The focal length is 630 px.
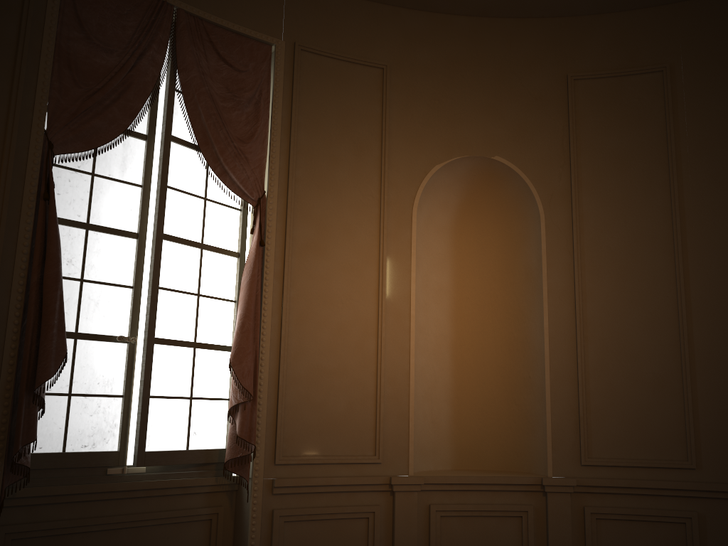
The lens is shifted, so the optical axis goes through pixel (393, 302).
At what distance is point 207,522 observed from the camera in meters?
3.81

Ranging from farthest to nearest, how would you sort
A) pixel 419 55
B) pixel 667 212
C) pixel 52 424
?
1. pixel 419 55
2. pixel 667 212
3. pixel 52 424

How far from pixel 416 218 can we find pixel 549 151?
1.08 m

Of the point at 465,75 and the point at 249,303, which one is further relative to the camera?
the point at 465,75

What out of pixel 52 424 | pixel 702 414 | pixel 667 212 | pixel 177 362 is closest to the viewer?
pixel 52 424

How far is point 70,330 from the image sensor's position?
3.44 m

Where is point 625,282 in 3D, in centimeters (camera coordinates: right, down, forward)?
(161, -13, 435)

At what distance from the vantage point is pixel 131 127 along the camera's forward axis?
142 inches

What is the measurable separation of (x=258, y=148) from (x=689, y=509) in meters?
3.60

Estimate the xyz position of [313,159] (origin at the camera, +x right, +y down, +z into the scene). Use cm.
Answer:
(-54, -96, 426)

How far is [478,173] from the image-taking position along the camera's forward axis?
4.78 meters

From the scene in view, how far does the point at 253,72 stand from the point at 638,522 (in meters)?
3.85

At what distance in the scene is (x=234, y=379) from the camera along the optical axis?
3.79m

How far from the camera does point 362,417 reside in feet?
13.5

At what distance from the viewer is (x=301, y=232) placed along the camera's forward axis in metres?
4.14

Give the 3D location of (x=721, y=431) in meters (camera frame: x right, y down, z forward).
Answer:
(2.09, 0.83, 4.02)

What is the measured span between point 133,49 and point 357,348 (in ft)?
7.29

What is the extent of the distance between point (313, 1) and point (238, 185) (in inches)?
60.1

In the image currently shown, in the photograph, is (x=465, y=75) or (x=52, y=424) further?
(x=465, y=75)

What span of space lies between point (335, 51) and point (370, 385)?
2356 millimetres

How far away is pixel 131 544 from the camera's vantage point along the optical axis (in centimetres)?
351

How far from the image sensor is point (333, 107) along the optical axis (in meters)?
4.38

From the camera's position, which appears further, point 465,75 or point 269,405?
point 465,75
